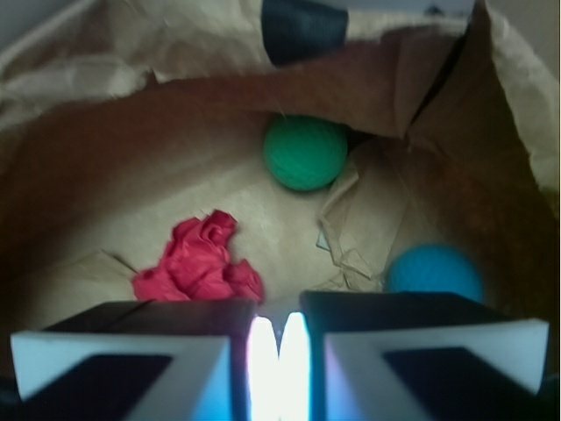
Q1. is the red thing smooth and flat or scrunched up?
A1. It's scrunched up.

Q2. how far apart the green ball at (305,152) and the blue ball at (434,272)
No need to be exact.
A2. Around 83 mm.

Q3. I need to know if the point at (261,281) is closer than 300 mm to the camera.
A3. Yes.

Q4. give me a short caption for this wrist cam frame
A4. A gripper reaches over two balls and a red wad on brown paper.

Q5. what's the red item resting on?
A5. on brown paper

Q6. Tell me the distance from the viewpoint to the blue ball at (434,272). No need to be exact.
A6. Around 130 mm.

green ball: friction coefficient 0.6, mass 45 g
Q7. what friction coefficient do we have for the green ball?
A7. The green ball's friction coefficient is 0.6.

